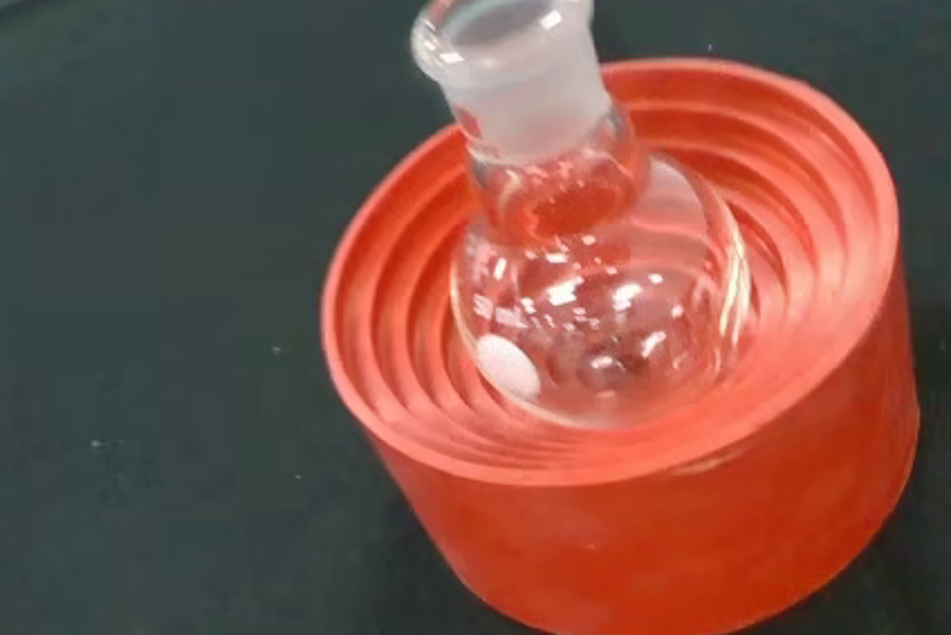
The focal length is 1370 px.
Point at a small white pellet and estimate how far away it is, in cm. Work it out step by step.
Location: (501, 369)
Endpoints: (478, 339), (535, 397)
Size in the image = sqrt((535 - 478)^2 + (397 - 339)^2) = 81 px
Real size ≈ 1.3 cm
Distance from the camera = focal length * real size / size in the image = 1370 * 1.3 / 81 = 22.0 cm
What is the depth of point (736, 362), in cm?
21.6
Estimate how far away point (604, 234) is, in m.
0.22
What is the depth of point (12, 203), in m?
0.39
